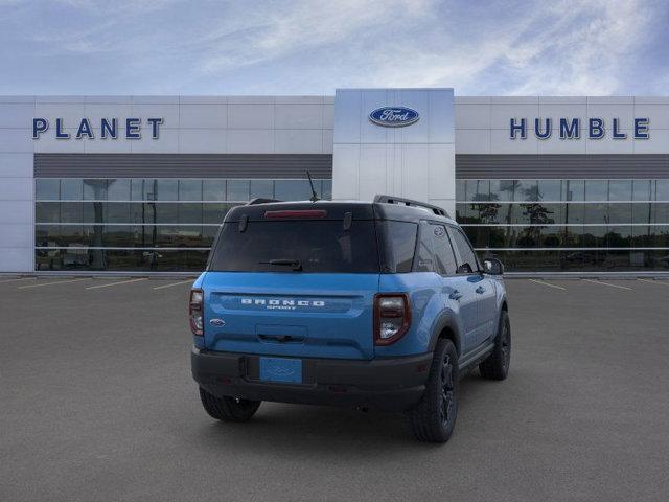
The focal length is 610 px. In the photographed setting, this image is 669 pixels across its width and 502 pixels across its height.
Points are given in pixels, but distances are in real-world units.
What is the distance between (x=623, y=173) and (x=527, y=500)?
25.3 metres

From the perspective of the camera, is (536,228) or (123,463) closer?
(123,463)

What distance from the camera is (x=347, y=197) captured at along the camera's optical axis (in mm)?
23391

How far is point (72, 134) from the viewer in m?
26.6

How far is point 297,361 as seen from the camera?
4.23 m

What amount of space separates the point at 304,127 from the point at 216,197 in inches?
189

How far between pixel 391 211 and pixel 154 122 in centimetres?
2387

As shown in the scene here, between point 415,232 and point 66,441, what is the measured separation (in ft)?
10.2

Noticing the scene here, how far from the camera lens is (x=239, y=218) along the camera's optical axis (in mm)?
4719

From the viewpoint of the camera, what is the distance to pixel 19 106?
87.4ft

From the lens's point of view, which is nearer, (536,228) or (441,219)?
(441,219)

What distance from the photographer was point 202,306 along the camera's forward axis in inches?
180

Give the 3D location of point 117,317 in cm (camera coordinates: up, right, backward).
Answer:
(-131, -430, -1213)

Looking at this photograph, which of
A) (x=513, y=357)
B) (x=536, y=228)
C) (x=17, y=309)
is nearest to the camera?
(x=513, y=357)

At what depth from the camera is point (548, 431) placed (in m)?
4.95

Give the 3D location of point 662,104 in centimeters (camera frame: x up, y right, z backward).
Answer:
(622, 1388, -2594)

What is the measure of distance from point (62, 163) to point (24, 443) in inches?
964

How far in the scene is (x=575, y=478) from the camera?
396 cm

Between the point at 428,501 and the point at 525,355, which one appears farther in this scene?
the point at 525,355

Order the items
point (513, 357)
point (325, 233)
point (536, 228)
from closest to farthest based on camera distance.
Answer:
point (325, 233)
point (513, 357)
point (536, 228)

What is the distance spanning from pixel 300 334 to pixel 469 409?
221 cm

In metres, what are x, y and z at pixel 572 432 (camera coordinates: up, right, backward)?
(-1.46, 1.91, -4.93)

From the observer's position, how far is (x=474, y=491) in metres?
3.75
